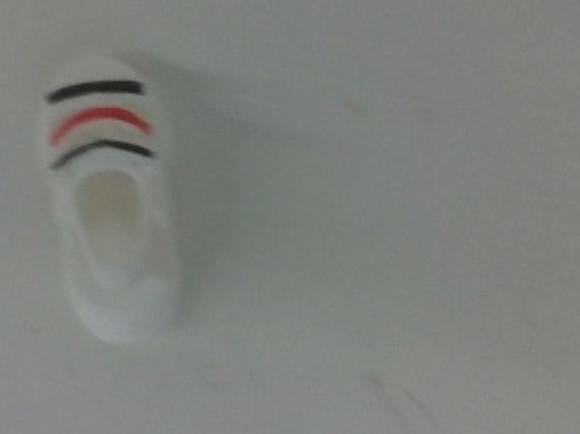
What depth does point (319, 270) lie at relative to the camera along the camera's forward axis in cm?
40.9

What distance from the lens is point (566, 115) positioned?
0.452 m

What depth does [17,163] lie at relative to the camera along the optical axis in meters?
0.418

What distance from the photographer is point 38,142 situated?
1.375 feet

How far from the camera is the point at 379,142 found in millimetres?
438

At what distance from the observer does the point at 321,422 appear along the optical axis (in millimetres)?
381

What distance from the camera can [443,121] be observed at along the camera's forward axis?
44.6 cm

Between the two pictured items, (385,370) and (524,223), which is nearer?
(385,370)

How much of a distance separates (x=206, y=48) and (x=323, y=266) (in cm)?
12.4

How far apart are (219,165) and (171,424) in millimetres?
120

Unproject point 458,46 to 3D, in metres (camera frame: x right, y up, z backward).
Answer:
(0.081, 0.082, -0.464)

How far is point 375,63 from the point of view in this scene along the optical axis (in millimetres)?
456

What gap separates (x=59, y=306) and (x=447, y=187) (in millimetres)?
181

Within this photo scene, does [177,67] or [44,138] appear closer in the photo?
[44,138]

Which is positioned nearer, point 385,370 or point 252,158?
point 385,370

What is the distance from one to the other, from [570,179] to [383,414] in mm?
142

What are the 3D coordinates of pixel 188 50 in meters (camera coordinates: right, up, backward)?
(-0.049, 0.080, -0.451)

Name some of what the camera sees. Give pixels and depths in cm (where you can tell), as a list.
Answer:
- table (512, 246): 42.1 cm
- shoe (111, 202)
